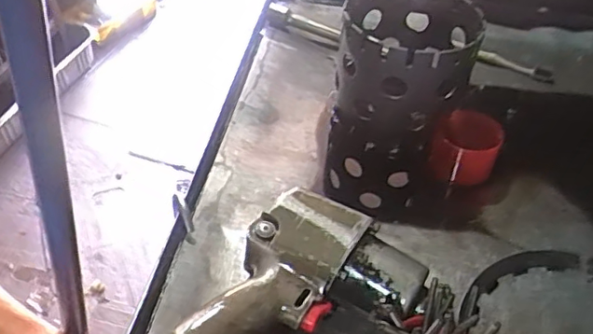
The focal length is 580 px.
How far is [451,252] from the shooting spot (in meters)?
0.529

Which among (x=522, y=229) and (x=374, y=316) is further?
(x=522, y=229)

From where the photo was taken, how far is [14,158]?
66.22 inches

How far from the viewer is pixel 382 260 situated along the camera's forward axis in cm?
44.3

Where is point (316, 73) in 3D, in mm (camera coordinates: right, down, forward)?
(25, -119, 732)

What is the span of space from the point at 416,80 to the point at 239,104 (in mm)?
190

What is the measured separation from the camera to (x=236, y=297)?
0.417 metres

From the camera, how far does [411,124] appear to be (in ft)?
2.000

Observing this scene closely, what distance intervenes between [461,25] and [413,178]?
0.183 m

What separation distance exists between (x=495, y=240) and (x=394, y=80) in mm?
182

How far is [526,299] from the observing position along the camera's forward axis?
0.508 m

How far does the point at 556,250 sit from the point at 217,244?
0.311 m

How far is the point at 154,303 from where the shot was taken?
45.7 centimetres

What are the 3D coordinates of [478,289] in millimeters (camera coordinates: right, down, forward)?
(160, 108, 507)

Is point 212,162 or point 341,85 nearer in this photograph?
point 212,162

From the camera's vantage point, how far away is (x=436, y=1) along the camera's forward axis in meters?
0.678

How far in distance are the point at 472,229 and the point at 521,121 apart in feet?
2.698

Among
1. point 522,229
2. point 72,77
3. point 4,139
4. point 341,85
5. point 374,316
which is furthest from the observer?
point 72,77

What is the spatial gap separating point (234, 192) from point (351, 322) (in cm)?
16.5

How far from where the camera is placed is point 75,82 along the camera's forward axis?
2128 mm

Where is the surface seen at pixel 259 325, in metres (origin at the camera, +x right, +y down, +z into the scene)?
(-0.026, 0.112, 0.409)

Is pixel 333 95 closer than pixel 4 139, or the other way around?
pixel 333 95

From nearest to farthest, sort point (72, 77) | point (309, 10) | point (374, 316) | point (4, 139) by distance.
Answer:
point (374, 316)
point (309, 10)
point (4, 139)
point (72, 77)
